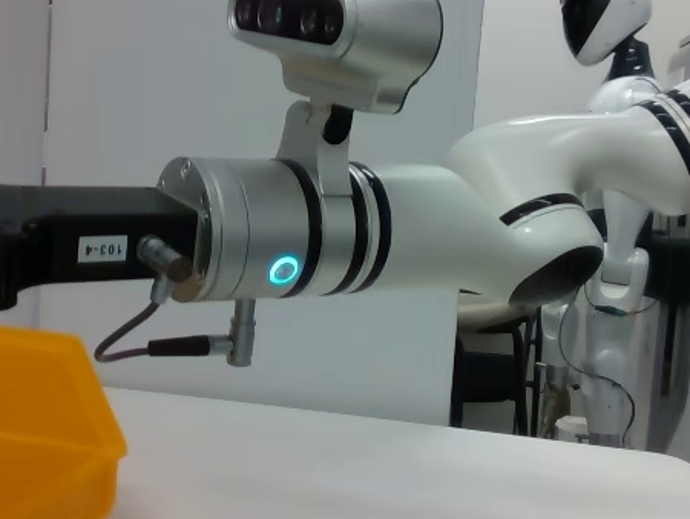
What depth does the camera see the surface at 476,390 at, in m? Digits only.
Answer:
2.195
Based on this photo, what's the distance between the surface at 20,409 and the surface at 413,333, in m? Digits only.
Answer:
0.396
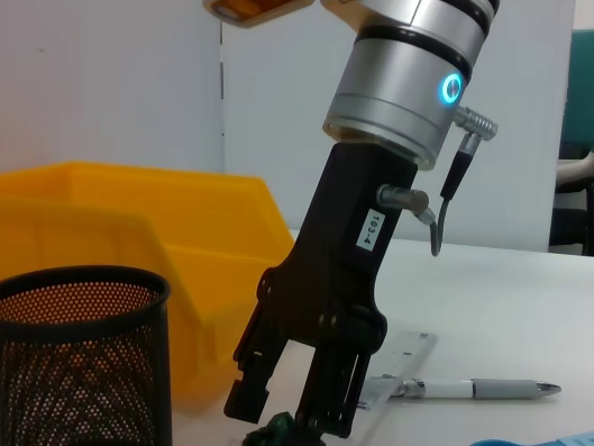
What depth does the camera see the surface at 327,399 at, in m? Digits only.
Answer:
0.294
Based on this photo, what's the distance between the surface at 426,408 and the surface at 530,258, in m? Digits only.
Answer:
0.370
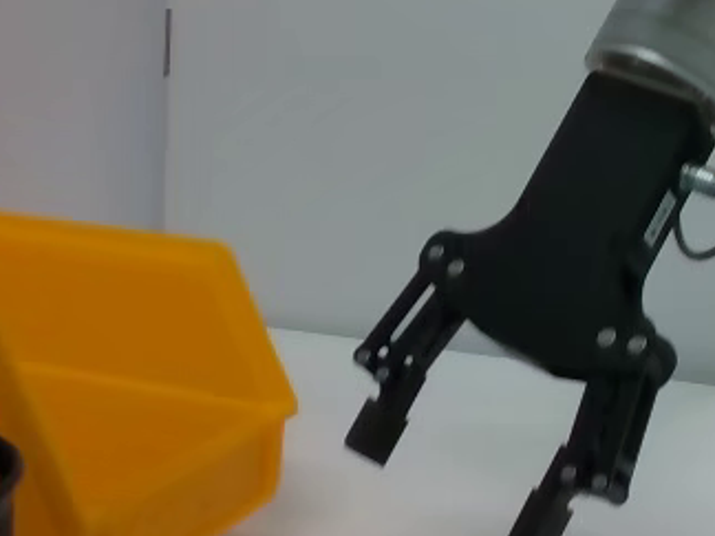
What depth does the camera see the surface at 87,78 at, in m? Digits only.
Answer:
0.797
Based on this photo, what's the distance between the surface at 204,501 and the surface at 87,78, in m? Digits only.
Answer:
0.388
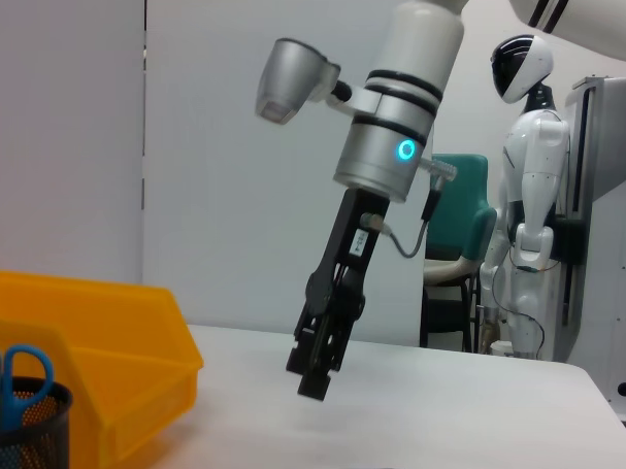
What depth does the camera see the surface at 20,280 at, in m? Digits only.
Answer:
0.562
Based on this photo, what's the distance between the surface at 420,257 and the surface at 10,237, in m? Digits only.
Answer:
0.480
